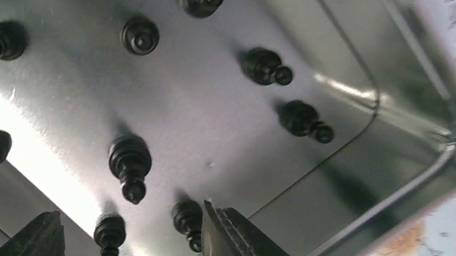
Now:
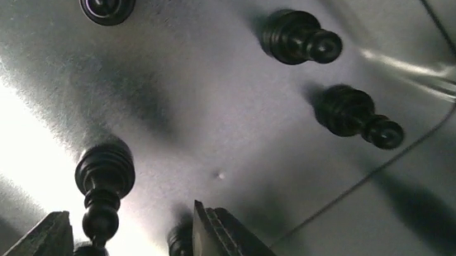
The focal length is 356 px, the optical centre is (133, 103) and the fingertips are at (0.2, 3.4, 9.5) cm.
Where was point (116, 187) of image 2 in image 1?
[142, 167]
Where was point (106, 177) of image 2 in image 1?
[133, 161]
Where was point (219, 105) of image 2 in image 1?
[212, 112]
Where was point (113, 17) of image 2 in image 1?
[147, 52]
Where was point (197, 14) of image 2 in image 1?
[200, 49]
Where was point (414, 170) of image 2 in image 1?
[348, 162]
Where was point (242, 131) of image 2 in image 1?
[228, 132]
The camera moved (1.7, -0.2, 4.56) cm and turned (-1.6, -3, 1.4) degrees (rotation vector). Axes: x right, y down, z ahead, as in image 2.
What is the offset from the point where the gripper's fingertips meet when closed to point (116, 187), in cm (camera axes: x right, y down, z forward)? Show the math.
Match in image 1: (142, 167)
Lens distortion: small
Corrected for the turn = (142, 167) rotated by (1.6, 3, -1.4) degrees = (162, 156)
Parallax in x = 162 - 116 = 46 px
Pixels from centre = 162 - 133 = 29 px
Depth = (focal length * move right - pixels from centre * move ahead) / parallax = (356 * 1.7 - 29 * 4.56) / 46 = (605.2 - 132.24) / 46 = 472.96 / 46 = 10.3 cm
Right of the camera = (x - centre x) * depth / focal length = (116 - 133) * 10.3 / 356 = -0.5 cm
Down from the camera = (y - centre y) * depth / focal length = (187 - 103) * 10.3 / 356 = 2.4 cm
From the fingertips = (right, down, depth) - fingertips = (-0.5, 2.4, 10.3) - (0.2, 3.4, 9.5) = (-0.7, -1.0, 0.8) cm
If I closed now, would that point be between the fingertips? maybe
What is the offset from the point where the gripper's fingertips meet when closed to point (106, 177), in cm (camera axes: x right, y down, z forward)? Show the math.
Match in image 1: (133, 161)
Lens distortion: small
Corrected for the turn = (133, 161) rotated by (1.6, 3, -1.4) degrees = (153, 151)
Parallax in x = 153 - 106 = 47 px
Pixels from centre = 153 - 133 = 20 px
Depth = (focal length * move right - pixels from centre * move ahead) / parallax = (356 * 1.7 - 20 * 4.56) / 47 = (605.2 - 91.2) / 47 = 514 / 47 = 10.9 cm
Right of the camera = (x - centre x) * depth / focal length = (106 - 133) * 10.9 / 356 = -0.8 cm
Down from the camera = (y - centre y) * depth / focal length = (177 - 103) * 10.9 / 356 = 2.3 cm
From the fingertips = (right, down, depth) - fingertips = (-0.8, 2.3, 10.9) - (0.2, 3.4, 9.5) = (-1.0, -1.1, 1.4) cm
If I closed now, would that point be between the fingertips? no
